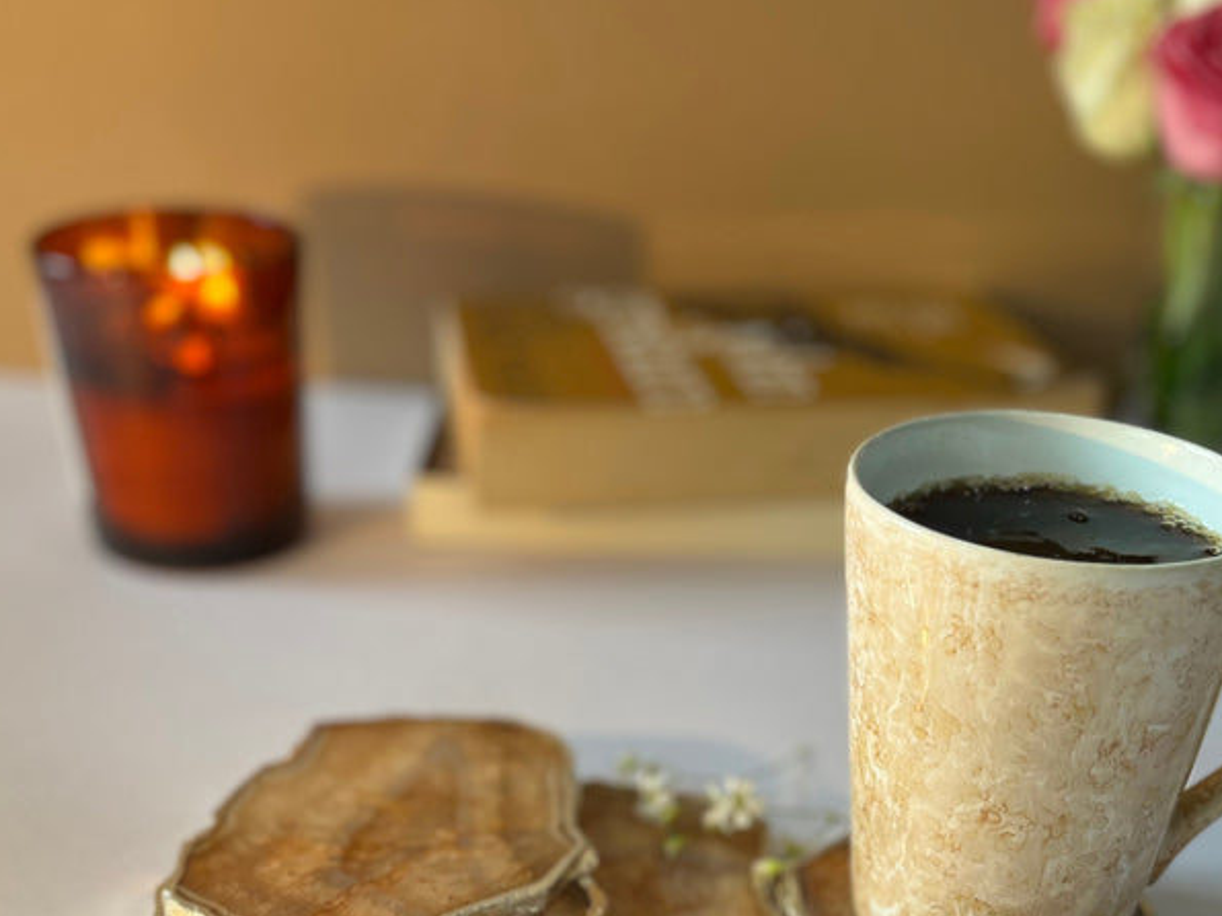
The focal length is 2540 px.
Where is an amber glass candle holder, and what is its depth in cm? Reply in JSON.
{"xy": [181, 378], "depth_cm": 69.8}
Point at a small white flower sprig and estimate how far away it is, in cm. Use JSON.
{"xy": [719, 814], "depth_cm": 60.8}
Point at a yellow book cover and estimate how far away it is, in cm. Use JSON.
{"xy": [717, 387], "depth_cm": 74.3}
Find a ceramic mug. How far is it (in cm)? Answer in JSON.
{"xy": [1056, 695], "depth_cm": 51.3}
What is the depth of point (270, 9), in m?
0.777
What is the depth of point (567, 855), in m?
0.572
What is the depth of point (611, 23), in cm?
77.9
